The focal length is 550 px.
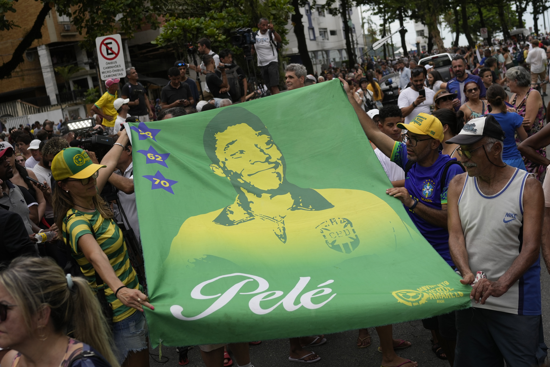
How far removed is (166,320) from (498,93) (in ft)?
16.2

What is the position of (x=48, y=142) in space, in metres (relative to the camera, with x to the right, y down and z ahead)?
(-2.23, -0.40, 5.52)

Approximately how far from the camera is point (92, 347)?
2.43 meters

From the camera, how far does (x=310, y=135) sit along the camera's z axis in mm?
4516

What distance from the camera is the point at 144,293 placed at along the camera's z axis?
436 centimetres

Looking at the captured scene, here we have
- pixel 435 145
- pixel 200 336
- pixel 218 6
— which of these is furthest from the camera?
pixel 218 6

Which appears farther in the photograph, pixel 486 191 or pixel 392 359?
pixel 392 359

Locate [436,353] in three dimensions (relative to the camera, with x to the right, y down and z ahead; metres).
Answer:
(1.36, 1.43, 4.57)

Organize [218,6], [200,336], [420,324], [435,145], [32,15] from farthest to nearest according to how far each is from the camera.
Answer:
1. [32,15]
2. [218,6]
3. [420,324]
4. [435,145]
5. [200,336]

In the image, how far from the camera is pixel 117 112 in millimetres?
8362

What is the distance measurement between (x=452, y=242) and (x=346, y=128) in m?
1.52

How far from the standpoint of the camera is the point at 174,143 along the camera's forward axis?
14.7 ft

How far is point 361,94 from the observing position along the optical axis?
1170 centimetres

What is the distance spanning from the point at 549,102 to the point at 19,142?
7887 mm

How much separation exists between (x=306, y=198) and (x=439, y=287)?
4.23 ft

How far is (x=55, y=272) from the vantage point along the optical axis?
7.78ft

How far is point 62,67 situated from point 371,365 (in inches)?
1594

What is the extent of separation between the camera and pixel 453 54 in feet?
125

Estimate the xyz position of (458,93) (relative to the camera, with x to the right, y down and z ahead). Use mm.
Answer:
(3212, -1566, 9554)

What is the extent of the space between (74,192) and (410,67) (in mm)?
17740

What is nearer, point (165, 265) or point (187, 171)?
point (165, 265)

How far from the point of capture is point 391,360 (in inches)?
176

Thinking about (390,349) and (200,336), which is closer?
(200,336)
